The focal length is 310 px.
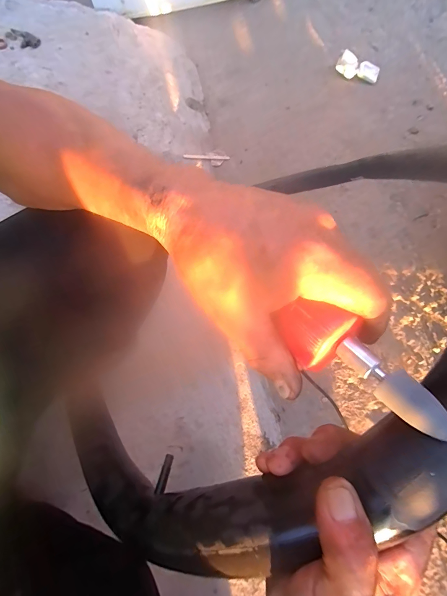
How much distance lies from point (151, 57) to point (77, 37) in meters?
0.213

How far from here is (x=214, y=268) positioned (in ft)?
0.543

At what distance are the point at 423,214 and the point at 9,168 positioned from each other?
936 millimetres

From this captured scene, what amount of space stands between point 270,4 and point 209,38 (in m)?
0.297

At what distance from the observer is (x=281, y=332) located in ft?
0.585

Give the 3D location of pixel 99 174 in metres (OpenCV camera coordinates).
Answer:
(-0.078, -0.078, 0.198)

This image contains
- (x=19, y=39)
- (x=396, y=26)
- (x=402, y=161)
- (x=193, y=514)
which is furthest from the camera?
(x=396, y=26)

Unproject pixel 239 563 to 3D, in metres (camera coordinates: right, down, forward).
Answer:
(0.009, 0.156, 0.184)

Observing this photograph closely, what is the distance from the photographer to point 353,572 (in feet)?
0.449

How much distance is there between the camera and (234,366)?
68.1 cm

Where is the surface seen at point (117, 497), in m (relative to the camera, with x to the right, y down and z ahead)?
(-0.089, 0.167, 0.261)

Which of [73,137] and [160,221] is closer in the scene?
[160,221]

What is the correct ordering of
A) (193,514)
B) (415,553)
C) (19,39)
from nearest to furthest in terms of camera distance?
(415,553) → (193,514) → (19,39)

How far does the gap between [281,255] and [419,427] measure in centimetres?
10.4

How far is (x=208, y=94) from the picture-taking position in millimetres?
976

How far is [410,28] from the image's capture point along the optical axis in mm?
1083

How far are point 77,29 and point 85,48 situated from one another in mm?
75

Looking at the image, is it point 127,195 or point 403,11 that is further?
point 403,11

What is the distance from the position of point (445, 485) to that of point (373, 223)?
780 mm

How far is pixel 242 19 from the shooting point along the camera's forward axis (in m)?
1.110

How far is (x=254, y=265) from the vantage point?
6.22 inches

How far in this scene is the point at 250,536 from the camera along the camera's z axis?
0.594ft

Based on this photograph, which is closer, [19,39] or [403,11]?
[19,39]
